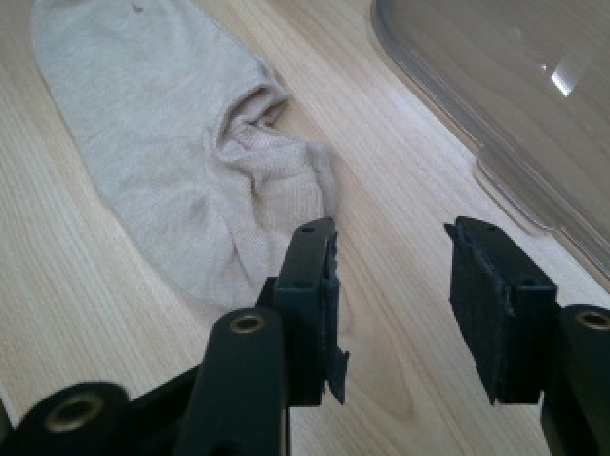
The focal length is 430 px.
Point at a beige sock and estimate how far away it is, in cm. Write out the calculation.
Location: (170, 98)
Edge pixels: (96, 183), (262, 64)
Apparent size = sqrt((262 - 96)^2 + (183 - 64)^2) = 204 px
True size: about 8.9 cm
Distance = focal length * true size / apparent size = 430 * 8.9 / 204 = 18.8 cm
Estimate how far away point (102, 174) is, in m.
0.181
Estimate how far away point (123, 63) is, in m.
0.200
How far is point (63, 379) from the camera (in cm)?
15.6
